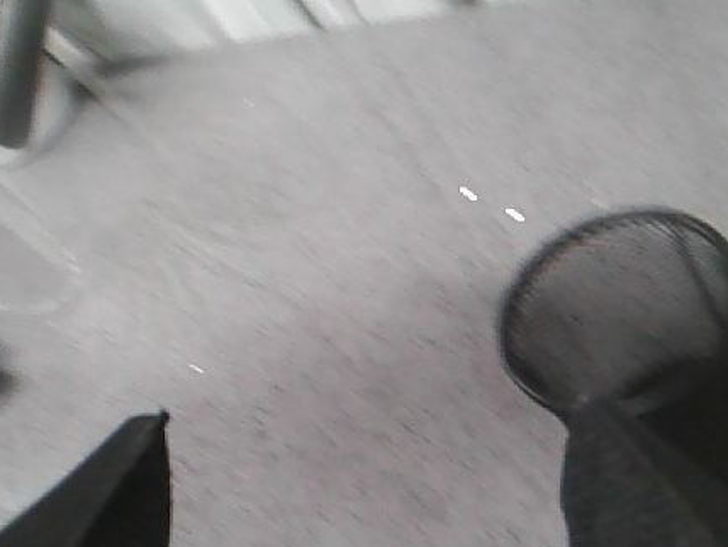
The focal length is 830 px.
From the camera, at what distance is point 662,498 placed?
0.085m

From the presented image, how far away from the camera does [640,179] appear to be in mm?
466

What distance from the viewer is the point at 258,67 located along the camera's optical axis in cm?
87.0

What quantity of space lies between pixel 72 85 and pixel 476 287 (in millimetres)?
836

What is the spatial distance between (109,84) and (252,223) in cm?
55.9

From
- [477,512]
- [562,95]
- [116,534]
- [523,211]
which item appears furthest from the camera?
[562,95]

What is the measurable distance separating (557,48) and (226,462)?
362 millimetres

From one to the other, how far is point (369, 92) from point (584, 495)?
0.625 m

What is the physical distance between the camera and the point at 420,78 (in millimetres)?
671

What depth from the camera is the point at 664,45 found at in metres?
0.528

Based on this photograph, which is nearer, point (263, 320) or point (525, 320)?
point (525, 320)

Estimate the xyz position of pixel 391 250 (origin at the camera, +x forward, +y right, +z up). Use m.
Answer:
(0.547, 0.018, 0.015)

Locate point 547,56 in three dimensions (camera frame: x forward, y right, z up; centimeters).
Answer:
(59.1, 13.1, 15.5)

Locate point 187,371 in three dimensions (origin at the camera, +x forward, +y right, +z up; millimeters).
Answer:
(586, -123, -68)

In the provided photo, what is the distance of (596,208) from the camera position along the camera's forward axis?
0.470m

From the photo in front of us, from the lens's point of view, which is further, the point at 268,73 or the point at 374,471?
the point at 268,73

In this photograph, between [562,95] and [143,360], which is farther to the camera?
[143,360]

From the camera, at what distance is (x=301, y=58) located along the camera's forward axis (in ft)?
2.699

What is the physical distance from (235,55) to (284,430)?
561mm

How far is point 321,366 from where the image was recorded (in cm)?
51.0

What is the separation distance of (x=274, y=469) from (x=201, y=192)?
13.70 inches

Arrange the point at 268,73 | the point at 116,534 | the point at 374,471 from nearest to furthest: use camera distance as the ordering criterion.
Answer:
the point at 116,534, the point at 374,471, the point at 268,73

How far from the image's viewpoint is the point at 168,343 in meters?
0.623
